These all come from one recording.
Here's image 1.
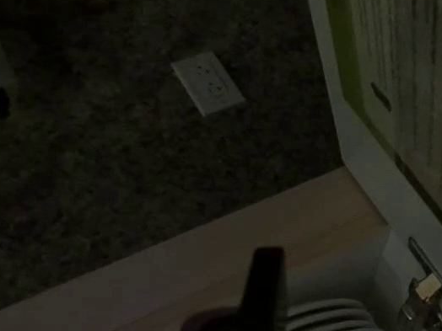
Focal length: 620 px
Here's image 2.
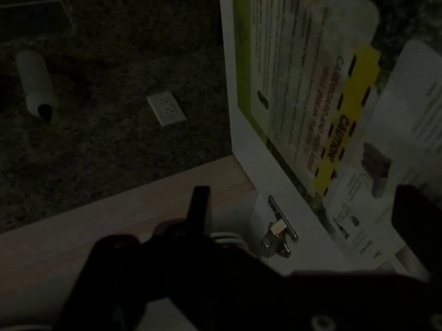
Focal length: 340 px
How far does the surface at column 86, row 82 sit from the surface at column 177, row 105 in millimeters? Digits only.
255
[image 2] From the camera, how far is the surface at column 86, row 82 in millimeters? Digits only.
933
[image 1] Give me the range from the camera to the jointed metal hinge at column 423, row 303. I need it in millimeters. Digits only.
440
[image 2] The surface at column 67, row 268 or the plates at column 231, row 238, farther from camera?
plates at column 231, row 238
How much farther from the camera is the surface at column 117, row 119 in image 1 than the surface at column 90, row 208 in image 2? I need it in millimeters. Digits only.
492
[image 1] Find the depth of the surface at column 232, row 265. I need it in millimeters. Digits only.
470
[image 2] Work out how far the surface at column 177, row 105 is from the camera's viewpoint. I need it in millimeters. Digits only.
919
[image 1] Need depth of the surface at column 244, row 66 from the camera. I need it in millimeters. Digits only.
974
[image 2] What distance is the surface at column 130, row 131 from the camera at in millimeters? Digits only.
852
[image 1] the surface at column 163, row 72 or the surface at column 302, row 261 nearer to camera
surface at column 302, row 261
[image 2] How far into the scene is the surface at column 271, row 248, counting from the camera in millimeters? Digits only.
449
